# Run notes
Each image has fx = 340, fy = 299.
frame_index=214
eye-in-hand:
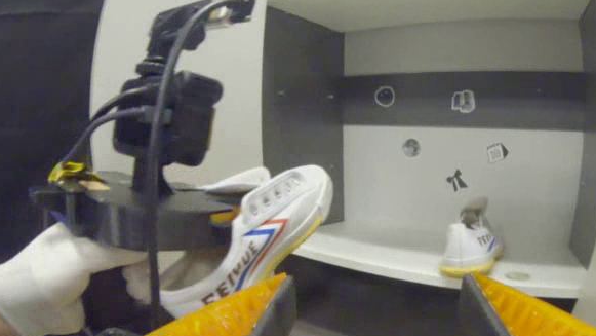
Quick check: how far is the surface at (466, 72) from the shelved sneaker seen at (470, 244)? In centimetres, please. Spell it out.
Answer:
thirty-eight centimetres
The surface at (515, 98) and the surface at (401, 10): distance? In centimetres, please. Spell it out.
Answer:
twenty-seven centimetres
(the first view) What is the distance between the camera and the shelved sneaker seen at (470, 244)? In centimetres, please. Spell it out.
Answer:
thirty-three centimetres
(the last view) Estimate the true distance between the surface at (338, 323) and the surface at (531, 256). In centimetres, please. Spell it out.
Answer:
thirty-seven centimetres
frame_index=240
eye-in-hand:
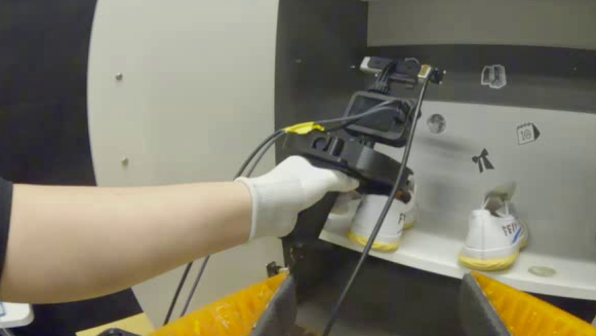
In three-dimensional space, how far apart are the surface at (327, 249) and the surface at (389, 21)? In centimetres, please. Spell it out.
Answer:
fifty-two centimetres
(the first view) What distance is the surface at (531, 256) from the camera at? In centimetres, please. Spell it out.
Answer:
forty-two centimetres
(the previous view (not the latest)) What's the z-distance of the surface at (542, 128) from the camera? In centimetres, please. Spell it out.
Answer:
forty-six centimetres
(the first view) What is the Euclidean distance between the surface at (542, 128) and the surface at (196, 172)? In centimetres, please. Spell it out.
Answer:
fifty-seven centimetres
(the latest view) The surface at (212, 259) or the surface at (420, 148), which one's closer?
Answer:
the surface at (212, 259)
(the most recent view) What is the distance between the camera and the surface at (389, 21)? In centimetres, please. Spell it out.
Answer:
fifty-seven centimetres
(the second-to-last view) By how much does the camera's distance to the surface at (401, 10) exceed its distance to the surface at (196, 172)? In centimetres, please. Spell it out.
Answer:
seven centimetres
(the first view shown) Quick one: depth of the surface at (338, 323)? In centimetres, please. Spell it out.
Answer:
fifty-five centimetres
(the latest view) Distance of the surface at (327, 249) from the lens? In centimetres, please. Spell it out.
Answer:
sixty-one centimetres
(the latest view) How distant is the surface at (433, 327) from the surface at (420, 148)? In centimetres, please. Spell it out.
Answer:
thirty-eight centimetres
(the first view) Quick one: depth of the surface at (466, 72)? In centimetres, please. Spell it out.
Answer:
fifty-three centimetres
